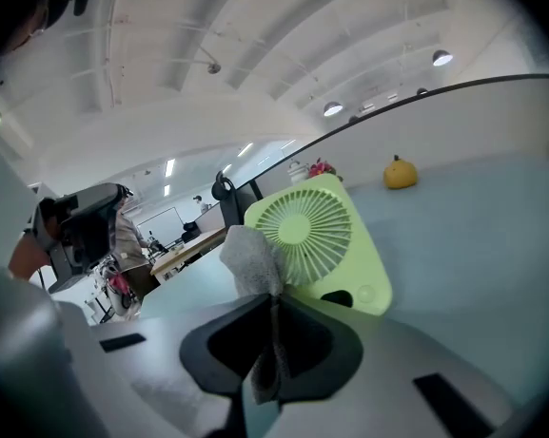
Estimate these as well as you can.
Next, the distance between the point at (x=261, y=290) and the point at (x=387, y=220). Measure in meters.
approx 0.241 meters
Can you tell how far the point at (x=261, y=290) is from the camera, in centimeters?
I'd say 11.0 centimeters.
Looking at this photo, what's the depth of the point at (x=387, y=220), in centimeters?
Looks like 21.4 centimeters.
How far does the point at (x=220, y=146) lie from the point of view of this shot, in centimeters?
Somewhere near 271.1 centimeters.
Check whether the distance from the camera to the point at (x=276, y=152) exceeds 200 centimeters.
Yes.
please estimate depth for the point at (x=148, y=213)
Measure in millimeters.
That's 3881 millimeters.
